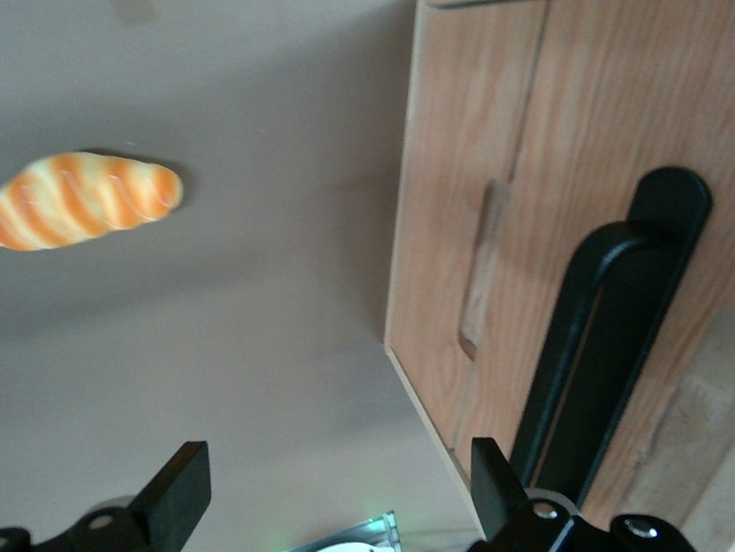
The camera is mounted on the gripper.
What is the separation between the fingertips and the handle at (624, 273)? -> roughly 4.9 inches
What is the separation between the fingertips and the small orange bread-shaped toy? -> roughly 10.4 inches
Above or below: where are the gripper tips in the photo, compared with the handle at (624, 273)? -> below
